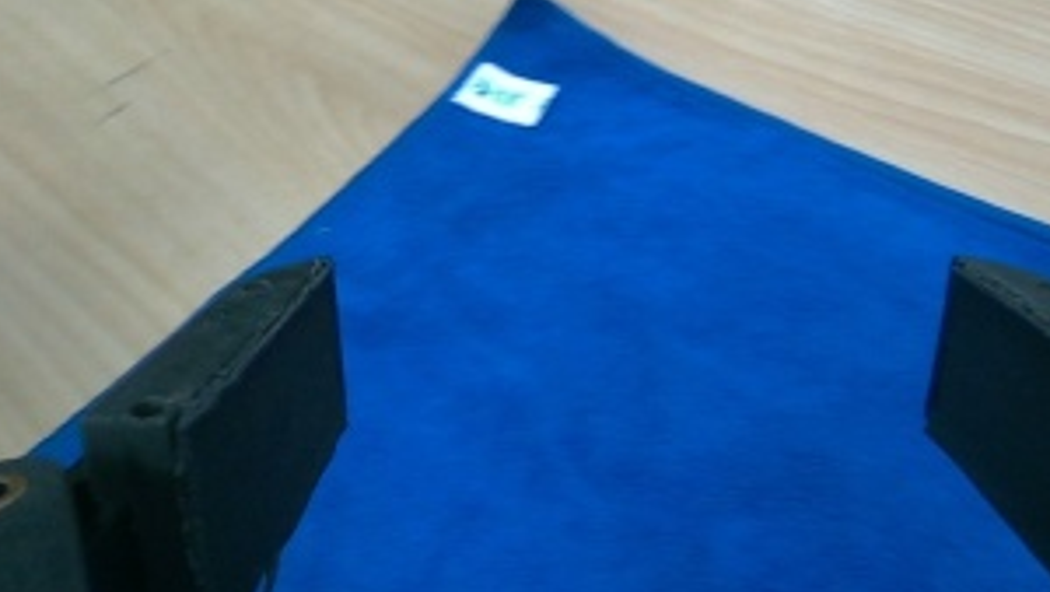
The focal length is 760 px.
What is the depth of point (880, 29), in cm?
31.0
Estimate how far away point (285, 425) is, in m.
0.079
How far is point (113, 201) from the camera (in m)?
0.288
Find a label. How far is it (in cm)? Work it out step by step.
Location: (509, 96)
Endpoints: (462, 81), (545, 108)
Span in pixels = √((545 − 462)² + (108 − 81)²) = 87 px
Physical span ≈ 3.6 cm
Distance = focal length × physical span ÷ span in pixels = 760 × 3.6 ÷ 87 = 31.4 cm
